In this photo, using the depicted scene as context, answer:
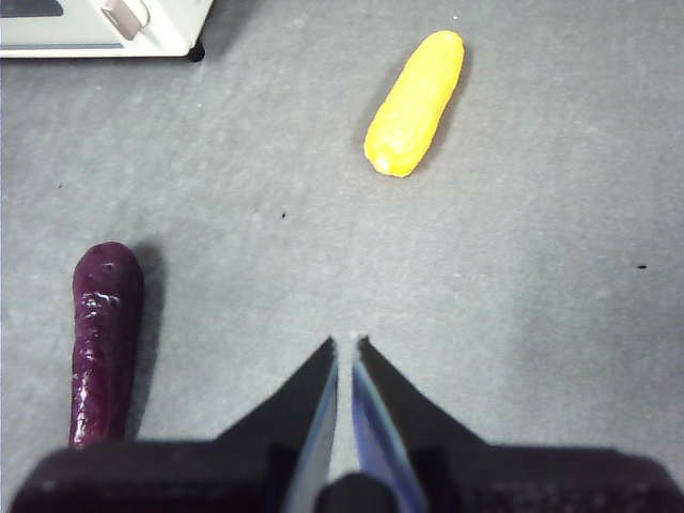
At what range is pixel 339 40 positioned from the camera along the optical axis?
0.43 metres

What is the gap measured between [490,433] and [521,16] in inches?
13.04

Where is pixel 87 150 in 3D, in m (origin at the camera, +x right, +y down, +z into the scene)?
(-0.237, -0.094, 0.436)

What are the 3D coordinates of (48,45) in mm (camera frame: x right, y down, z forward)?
(-278, -193, 444)

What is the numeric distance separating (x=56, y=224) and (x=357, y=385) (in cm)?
39.1

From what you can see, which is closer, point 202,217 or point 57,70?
point 202,217

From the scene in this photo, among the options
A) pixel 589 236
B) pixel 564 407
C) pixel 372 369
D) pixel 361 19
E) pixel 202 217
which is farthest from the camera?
pixel 361 19

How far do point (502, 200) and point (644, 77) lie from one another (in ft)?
0.47

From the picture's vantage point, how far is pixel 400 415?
0.09 m

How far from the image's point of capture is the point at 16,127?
0.47 meters

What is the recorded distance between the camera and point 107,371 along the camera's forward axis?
12.13 inches

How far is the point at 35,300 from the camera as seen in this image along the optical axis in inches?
14.98

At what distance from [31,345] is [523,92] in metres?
0.42

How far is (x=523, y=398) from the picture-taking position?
28.6 cm

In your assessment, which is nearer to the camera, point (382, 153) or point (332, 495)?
point (332, 495)

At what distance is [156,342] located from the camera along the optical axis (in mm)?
346

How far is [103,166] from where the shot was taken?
1.392 feet

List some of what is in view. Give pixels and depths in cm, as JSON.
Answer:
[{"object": "eggplant", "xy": [105, 337], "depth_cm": 31.4}, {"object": "yellow fruit", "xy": [417, 102], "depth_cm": 33.9}]
